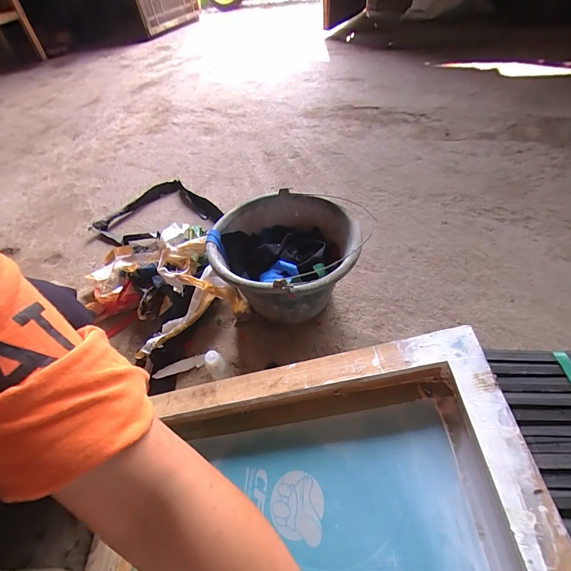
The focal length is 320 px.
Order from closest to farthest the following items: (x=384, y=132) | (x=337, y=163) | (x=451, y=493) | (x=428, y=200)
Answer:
(x=451, y=493) → (x=428, y=200) → (x=337, y=163) → (x=384, y=132)

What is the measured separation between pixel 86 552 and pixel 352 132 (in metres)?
1.181

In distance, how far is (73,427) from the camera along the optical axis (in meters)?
0.146

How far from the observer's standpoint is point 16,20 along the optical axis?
193.3 cm

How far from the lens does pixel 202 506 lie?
0.543 ft

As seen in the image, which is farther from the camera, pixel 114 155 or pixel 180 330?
pixel 114 155

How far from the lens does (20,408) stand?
13.6cm

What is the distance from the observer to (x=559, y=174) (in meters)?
0.876

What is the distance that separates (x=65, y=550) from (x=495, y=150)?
1.280 meters

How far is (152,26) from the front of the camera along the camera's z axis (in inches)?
82.16

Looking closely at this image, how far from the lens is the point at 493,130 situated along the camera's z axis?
3.448 ft

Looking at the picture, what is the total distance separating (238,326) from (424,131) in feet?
3.156

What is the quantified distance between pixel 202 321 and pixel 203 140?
80.0 cm

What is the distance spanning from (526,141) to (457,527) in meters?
1.129

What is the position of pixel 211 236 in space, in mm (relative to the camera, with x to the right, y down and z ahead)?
(-130, -86, 559)

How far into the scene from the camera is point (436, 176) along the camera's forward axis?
2.873 feet

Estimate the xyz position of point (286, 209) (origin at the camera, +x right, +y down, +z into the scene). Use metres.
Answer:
(0.002, -0.148, 0.625)

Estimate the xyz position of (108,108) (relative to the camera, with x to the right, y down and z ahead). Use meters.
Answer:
(-0.773, -0.771, 1.398)

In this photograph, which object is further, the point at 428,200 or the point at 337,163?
the point at 337,163

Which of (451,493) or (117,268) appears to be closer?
(451,493)

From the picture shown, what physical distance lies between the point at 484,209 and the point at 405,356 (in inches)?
24.26

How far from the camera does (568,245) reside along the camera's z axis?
0.689 metres

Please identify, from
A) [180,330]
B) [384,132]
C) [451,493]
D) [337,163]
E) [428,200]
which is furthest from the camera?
[384,132]
